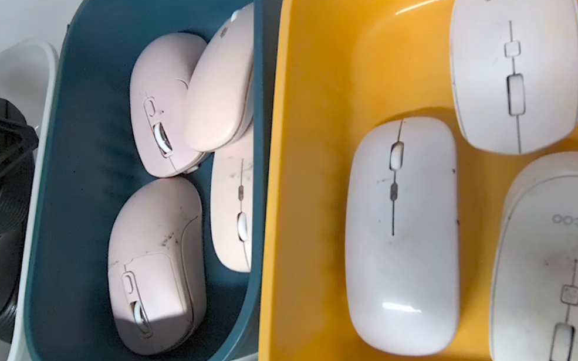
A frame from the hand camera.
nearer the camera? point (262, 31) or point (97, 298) point (262, 31)
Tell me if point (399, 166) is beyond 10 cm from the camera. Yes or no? yes
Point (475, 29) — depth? around 17.9 cm
